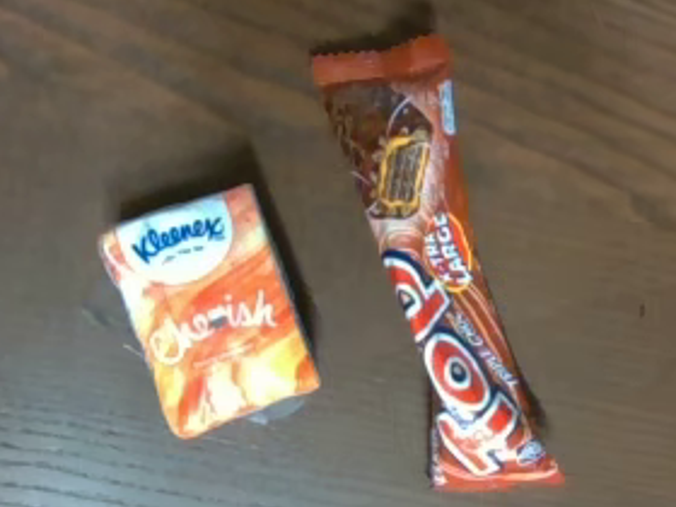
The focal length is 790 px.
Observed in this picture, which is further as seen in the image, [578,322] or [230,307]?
[578,322]

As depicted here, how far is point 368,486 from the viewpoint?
0.306 meters

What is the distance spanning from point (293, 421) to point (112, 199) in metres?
0.105

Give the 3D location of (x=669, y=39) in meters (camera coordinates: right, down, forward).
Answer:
(0.141, -0.091, 0.325)

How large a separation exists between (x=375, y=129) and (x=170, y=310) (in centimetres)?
9.4

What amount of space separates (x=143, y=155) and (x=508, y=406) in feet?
0.526

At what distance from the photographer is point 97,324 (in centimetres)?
29.2

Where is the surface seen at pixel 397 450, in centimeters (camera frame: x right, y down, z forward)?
(2.4, 7.8, 30.8)

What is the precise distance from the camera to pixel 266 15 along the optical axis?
30.1cm

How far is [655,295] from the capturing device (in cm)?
32.4

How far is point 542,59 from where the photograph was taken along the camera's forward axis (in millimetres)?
316

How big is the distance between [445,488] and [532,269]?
9.6cm

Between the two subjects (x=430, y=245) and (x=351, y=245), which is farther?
(x=351, y=245)

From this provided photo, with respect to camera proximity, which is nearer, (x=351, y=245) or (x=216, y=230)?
(x=216, y=230)

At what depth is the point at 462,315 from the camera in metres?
0.288

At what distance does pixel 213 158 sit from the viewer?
29.8cm

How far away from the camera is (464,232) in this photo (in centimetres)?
29.6
